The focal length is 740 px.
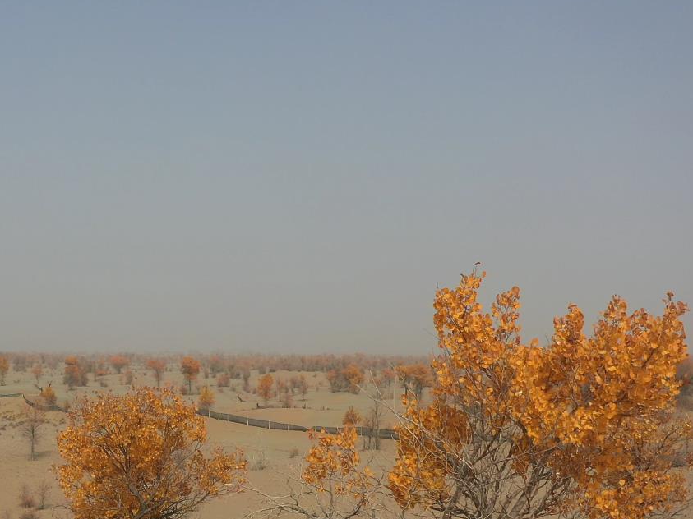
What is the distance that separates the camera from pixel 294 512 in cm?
768

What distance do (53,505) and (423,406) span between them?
2390 centimetres

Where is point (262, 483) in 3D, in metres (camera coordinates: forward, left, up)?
(30.86, 3.58, -9.54)

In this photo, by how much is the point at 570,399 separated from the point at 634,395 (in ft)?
1.73

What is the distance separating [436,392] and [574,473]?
1461mm

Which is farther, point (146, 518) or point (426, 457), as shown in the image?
point (146, 518)

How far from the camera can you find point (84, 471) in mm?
14069

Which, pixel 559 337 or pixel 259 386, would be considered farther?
pixel 259 386

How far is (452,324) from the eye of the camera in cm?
734

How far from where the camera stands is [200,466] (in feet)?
47.7

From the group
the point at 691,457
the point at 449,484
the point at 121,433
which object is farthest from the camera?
the point at 691,457

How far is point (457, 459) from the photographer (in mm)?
7501

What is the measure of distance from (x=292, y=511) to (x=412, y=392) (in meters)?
1.96

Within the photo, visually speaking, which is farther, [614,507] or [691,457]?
[691,457]

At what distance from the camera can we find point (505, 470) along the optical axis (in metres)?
7.88

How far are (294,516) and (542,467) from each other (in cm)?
264

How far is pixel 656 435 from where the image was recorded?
1415cm

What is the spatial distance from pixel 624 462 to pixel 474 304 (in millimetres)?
2126

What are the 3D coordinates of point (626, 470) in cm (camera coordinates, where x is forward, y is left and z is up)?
(771, -270, -209)

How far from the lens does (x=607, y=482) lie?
7.64 metres

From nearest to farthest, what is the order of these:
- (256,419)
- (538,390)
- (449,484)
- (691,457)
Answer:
(538,390)
(449,484)
(691,457)
(256,419)

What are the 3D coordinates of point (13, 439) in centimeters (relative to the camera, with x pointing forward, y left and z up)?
(4024, 1933, -1052)

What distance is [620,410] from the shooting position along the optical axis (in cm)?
725
